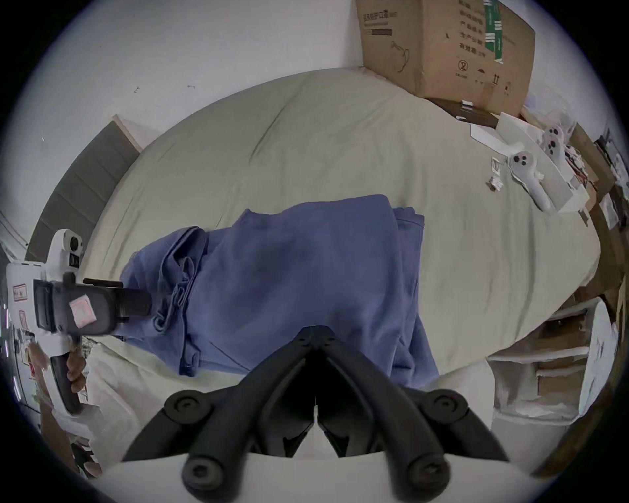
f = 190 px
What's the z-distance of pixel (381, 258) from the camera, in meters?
0.148 m
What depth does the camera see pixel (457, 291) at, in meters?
0.146 m
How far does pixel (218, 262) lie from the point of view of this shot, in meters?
0.181 m
